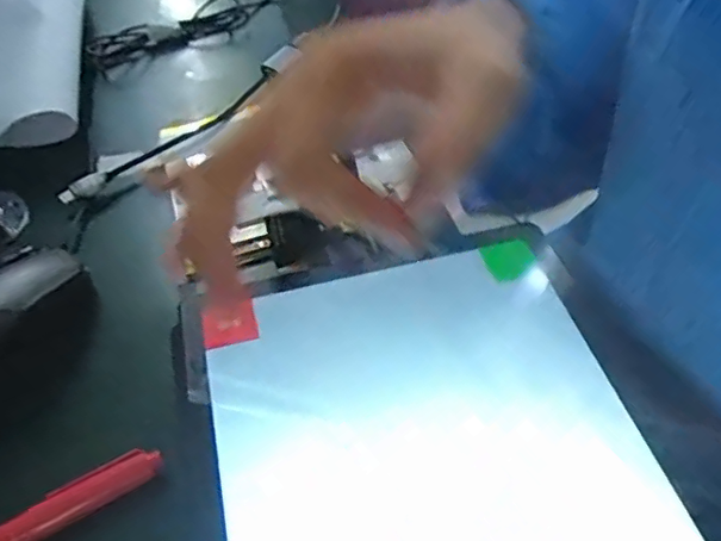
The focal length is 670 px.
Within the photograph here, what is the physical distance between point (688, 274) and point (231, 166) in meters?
0.156

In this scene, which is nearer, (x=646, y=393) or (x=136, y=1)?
(x=646, y=393)

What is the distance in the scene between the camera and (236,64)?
531 millimetres

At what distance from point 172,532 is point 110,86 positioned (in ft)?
1.016

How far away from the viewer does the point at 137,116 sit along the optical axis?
47.0cm

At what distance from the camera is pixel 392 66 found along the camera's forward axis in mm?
199

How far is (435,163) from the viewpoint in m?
0.200

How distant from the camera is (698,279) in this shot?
22.2 centimetres

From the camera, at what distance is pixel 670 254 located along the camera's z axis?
22.9 centimetres

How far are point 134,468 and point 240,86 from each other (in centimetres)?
38.2

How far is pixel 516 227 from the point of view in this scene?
0.916 ft

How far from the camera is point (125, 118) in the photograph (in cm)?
46.3

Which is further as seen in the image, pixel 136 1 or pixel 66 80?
pixel 66 80

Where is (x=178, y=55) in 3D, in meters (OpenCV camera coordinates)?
(-0.130, -0.153, 0.479)

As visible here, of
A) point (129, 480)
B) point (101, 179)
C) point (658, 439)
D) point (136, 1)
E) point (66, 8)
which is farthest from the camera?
point (136, 1)

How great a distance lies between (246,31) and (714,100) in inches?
15.04

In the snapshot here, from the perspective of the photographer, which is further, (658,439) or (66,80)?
(66,80)

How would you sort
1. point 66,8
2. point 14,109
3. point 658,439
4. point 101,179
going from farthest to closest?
point 14,109, point 66,8, point 101,179, point 658,439

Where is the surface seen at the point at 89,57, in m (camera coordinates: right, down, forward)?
(-0.182, -0.143, 0.454)

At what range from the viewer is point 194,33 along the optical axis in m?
0.482

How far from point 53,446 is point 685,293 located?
0.833 ft

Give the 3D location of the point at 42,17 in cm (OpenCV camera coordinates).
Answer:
(-24.7, -19.7, 52.4)
